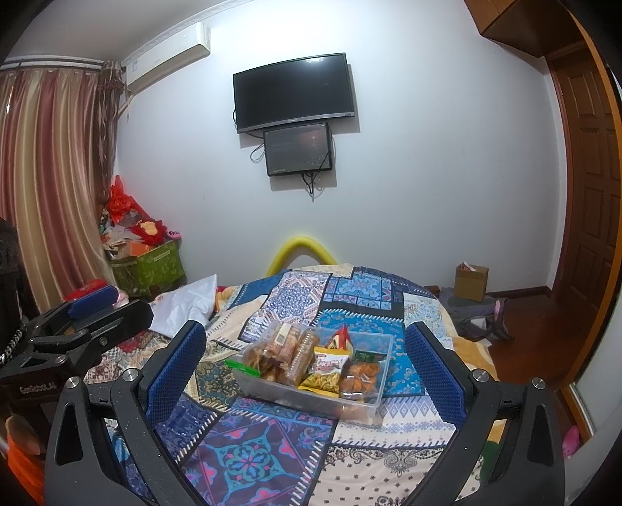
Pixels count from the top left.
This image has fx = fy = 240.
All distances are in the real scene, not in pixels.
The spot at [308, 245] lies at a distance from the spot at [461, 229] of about 101.1 cm.
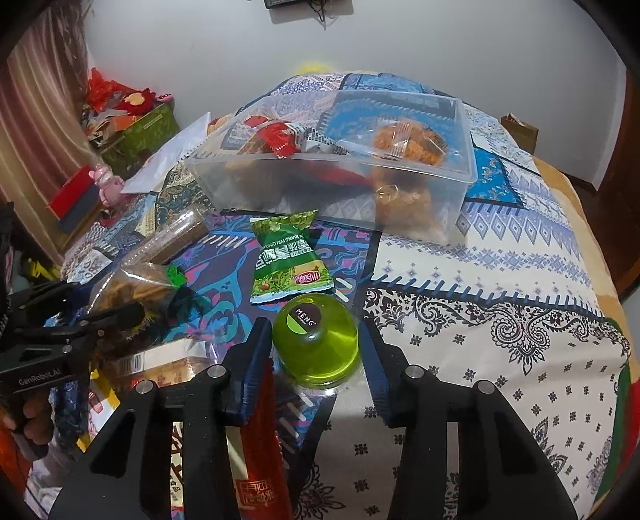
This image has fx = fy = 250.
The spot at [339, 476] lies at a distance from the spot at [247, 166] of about 21.8 cm.
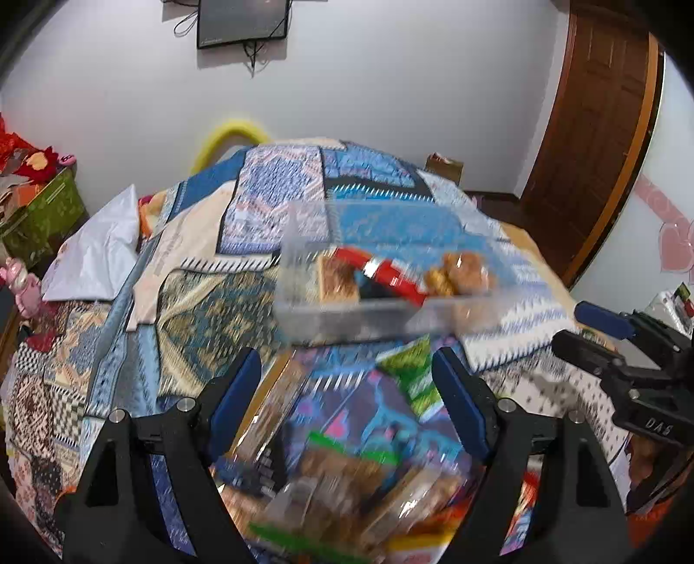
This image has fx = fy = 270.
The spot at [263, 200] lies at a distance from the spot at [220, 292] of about 17.8 cm.
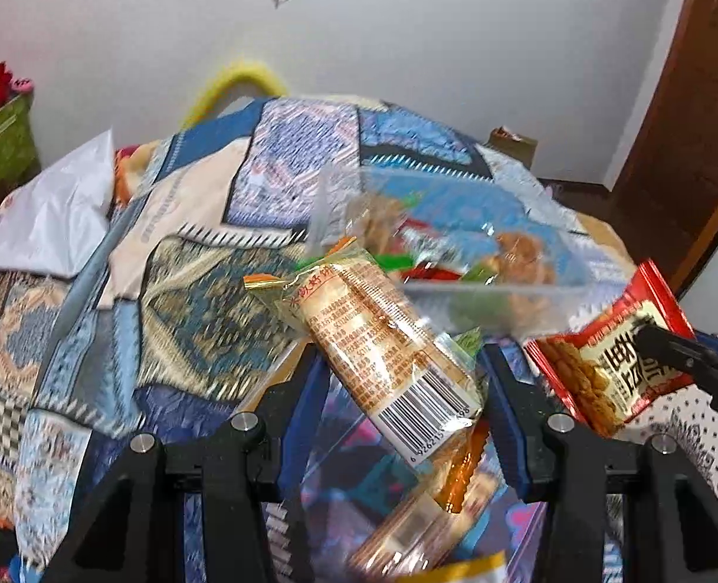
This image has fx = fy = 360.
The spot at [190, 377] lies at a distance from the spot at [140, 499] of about 23.3 cm.
